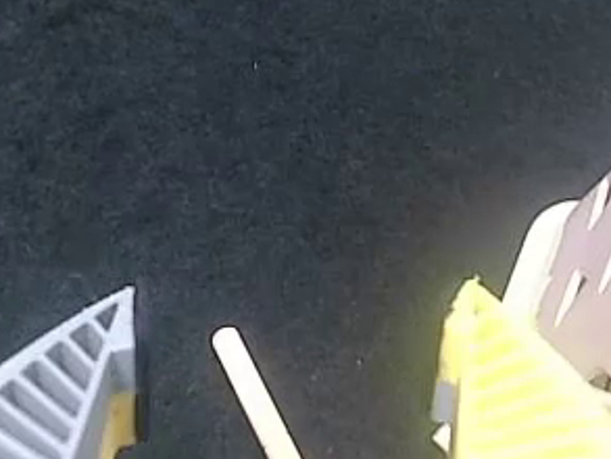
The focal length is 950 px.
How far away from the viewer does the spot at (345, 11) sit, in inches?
9.8 inches
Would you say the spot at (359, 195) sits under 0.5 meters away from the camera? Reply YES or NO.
YES
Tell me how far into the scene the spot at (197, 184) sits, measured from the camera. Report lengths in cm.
21.2 centimeters
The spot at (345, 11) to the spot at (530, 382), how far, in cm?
15.5 centimeters
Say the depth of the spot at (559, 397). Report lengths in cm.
11.3 centimeters
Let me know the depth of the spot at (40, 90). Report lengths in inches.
8.3 inches
